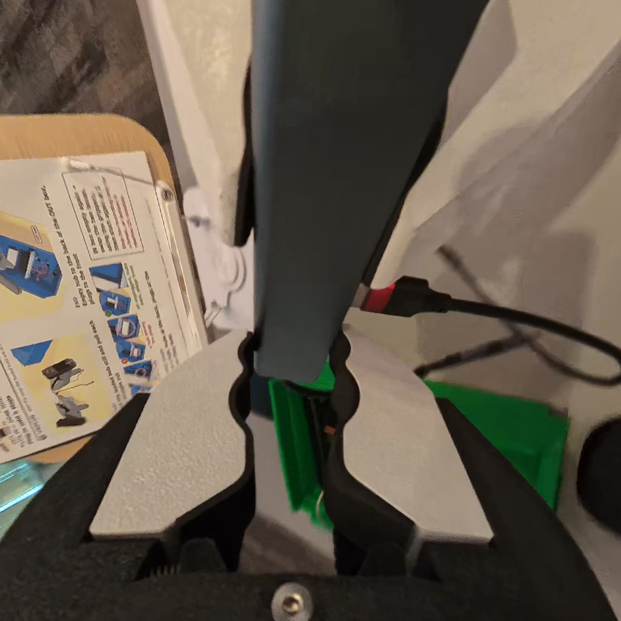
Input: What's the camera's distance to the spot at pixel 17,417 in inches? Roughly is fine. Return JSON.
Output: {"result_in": 14}
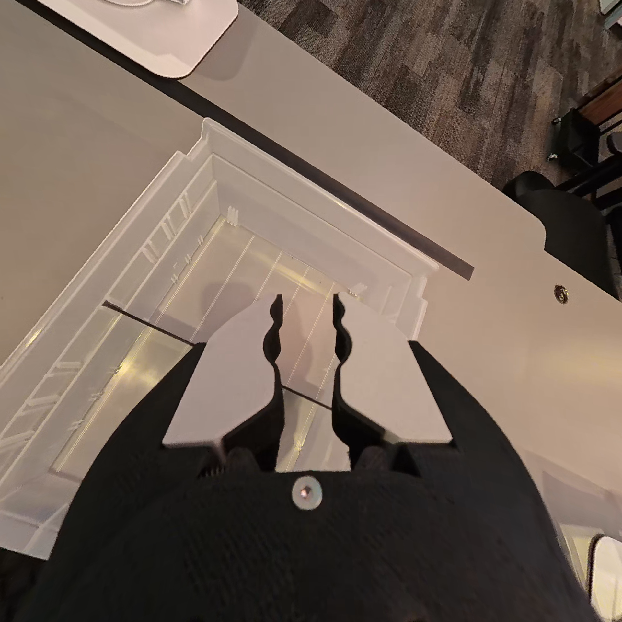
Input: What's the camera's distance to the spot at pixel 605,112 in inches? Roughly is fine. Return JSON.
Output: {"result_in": 65}
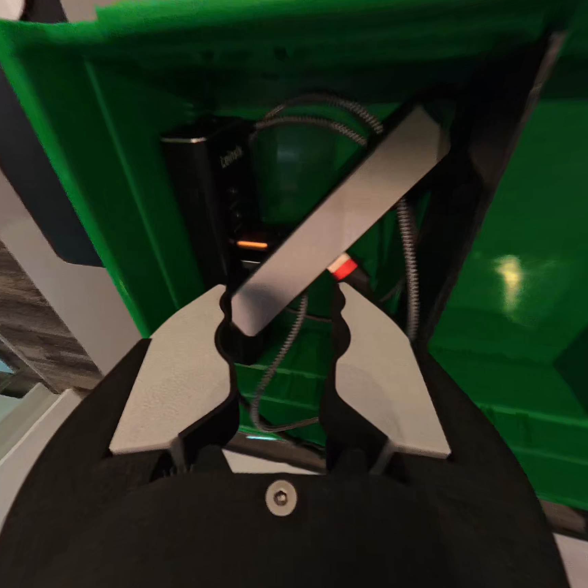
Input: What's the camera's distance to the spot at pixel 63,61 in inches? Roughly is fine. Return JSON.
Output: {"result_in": 3}
